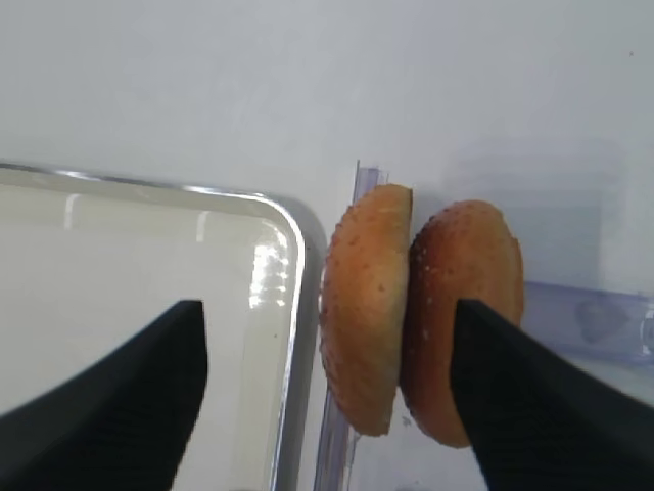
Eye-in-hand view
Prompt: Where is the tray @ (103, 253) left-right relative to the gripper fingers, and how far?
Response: It's 12.6 cm left.

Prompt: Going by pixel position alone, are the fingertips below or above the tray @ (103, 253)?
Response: The fingertips appear below the tray @ (103, 253) in the photo.

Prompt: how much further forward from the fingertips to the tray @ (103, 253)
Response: 15.3 cm.

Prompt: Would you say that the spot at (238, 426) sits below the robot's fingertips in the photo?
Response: Yes.

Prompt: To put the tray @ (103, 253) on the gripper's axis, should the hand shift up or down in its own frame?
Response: It's down.

